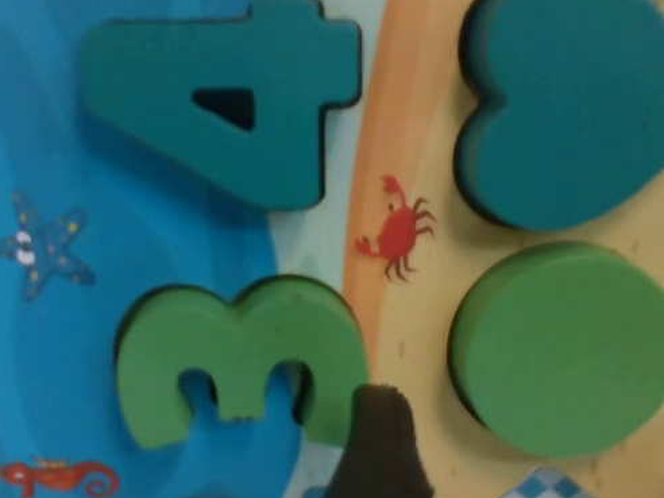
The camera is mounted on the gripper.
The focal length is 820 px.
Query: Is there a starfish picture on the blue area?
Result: Yes, there is.
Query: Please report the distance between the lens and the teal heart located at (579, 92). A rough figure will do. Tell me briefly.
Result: 5 inches or so.
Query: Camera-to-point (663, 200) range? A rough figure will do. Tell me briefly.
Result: 5 inches from the camera.
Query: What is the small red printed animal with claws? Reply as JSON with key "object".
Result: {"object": "crab"}
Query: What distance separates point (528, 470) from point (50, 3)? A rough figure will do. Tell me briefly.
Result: It's about 4 inches.
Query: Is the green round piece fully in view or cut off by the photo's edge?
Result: Almost entirely in view
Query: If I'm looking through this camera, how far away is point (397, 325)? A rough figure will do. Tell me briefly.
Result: Close to 5 inches.
